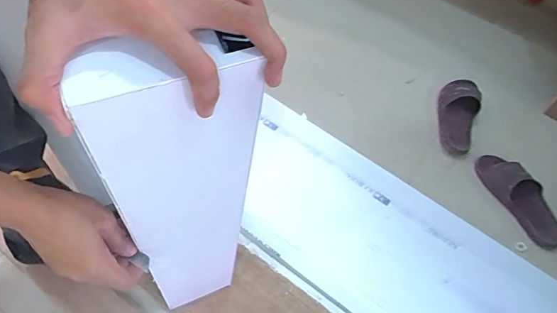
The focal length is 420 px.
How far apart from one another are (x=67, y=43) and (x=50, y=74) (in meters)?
0.02

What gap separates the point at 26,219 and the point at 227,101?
0.676ft

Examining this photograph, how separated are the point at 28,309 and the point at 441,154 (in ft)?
3.15

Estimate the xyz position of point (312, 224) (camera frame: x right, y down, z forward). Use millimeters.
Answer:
(75, 150, 930)

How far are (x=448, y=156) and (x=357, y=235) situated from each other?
0.32 meters

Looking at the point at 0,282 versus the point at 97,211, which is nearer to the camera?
the point at 97,211

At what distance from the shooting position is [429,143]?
1.08m

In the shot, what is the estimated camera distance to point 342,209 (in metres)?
0.96

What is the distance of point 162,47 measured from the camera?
22.5 cm

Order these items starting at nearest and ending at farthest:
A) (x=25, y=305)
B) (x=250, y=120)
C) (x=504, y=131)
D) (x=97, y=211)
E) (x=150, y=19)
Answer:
(x=150, y=19) < (x=250, y=120) < (x=97, y=211) < (x=25, y=305) < (x=504, y=131)

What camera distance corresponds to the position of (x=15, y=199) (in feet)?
1.10

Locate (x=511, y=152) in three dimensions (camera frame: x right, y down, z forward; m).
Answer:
(0.677, -0.013, 1.240)

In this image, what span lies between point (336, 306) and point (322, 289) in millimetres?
41

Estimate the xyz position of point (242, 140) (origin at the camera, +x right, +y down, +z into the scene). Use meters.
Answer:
(-0.028, -0.012, 0.327)

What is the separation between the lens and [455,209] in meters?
1.02

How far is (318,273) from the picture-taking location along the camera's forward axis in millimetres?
865

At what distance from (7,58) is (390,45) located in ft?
3.82

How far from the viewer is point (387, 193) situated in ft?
3.16

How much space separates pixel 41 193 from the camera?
1.159 feet

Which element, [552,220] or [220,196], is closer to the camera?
[220,196]

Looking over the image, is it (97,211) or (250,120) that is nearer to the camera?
(250,120)

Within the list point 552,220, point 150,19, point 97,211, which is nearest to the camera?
point 150,19

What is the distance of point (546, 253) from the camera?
2.984 feet
